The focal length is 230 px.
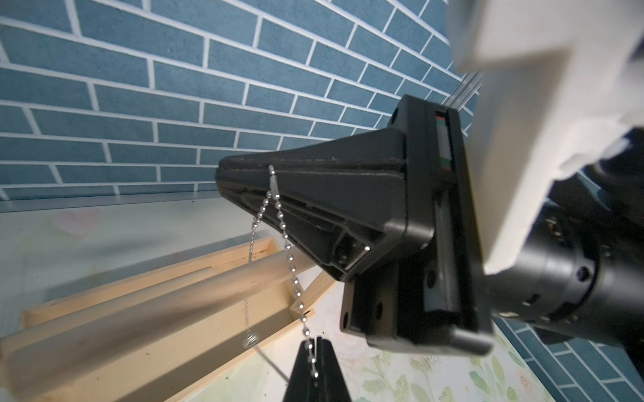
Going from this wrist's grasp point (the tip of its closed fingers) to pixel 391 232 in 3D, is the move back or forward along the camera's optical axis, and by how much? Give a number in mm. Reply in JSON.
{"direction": "back", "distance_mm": 18}

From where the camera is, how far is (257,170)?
9.5 cm

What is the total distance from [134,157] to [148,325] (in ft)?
1.099

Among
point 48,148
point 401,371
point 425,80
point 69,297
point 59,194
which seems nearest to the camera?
point 69,297

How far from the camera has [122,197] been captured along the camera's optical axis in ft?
1.260

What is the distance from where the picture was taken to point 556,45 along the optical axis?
1.68 inches

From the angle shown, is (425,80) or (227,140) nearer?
(227,140)

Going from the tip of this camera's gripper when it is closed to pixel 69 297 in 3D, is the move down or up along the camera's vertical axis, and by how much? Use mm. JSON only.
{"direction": "down", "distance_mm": 36}

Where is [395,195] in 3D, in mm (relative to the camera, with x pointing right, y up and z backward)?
(29, 7, -81)

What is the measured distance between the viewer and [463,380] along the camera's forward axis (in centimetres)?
45.5

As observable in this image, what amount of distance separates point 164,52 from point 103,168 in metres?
0.188

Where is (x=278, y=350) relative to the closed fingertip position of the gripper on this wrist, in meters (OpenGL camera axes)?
(-0.054, -0.140, -0.244)

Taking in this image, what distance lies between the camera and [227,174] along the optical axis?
0.099 metres

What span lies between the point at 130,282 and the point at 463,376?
2.012ft

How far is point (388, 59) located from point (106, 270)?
571 millimetres

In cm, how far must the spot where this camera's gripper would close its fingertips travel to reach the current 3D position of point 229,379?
27.4

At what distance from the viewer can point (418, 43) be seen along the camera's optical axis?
0.438 metres

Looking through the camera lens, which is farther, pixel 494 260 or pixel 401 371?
pixel 401 371

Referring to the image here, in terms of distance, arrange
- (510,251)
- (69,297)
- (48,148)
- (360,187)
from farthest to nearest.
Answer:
(48,148) → (69,297) → (360,187) → (510,251)

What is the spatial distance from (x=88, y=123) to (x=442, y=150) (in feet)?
1.293

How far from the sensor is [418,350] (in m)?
0.078

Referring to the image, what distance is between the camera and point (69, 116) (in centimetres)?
26.7

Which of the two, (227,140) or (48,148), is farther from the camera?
(227,140)

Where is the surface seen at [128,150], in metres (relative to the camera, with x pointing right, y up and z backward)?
(-0.273, 0.091, -0.331)

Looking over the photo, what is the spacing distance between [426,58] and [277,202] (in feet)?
1.835

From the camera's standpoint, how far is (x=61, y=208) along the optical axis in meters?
0.340

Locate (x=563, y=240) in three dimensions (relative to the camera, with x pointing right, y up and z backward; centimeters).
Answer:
(9.8, -0.9, -8.8)
